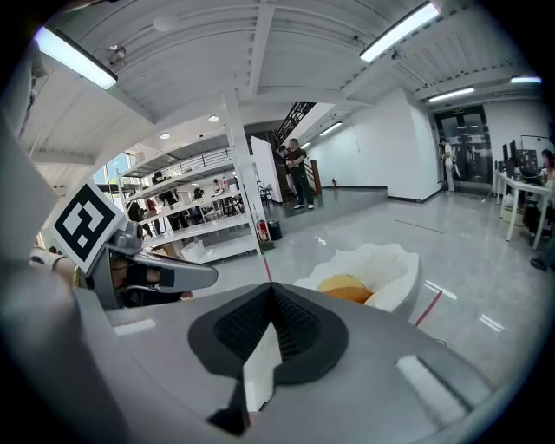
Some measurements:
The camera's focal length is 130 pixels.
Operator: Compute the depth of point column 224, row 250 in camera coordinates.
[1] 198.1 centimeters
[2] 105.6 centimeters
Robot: 1
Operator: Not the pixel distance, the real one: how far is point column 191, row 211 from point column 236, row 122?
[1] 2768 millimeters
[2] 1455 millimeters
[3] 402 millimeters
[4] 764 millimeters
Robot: 1
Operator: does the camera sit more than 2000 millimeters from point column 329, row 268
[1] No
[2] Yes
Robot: 1
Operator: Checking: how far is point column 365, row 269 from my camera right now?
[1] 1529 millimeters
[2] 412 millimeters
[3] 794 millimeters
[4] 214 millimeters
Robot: 3
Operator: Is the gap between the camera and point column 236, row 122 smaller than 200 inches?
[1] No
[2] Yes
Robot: 2
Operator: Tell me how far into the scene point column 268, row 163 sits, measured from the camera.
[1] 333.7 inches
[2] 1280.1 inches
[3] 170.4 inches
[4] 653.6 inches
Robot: 3
